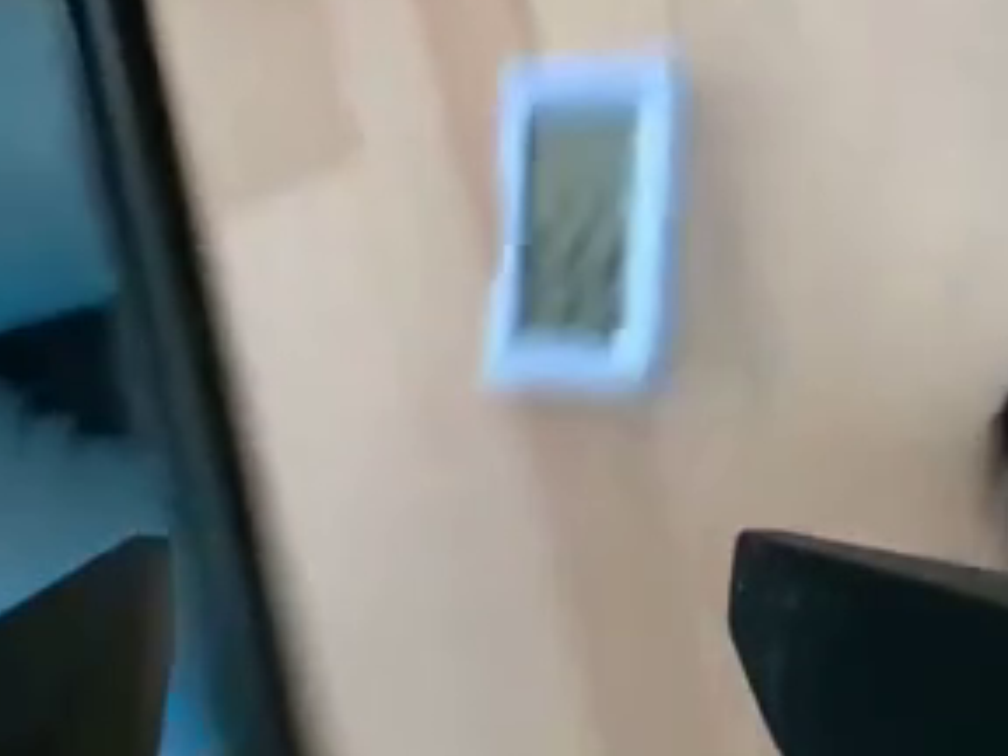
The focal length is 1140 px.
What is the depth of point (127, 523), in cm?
29.3
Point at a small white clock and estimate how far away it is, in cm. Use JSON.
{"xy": [593, 106], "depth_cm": 22.1}
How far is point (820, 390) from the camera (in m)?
0.216
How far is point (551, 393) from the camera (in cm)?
24.1
